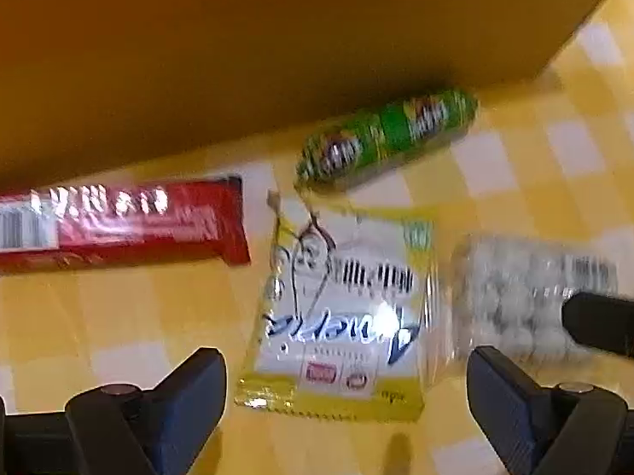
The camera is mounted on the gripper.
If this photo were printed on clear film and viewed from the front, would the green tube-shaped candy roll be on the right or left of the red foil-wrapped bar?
right
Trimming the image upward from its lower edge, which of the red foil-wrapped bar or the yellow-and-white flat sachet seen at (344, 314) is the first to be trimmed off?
the yellow-and-white flat sachet
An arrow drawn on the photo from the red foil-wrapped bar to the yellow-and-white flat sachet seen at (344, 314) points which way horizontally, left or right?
right
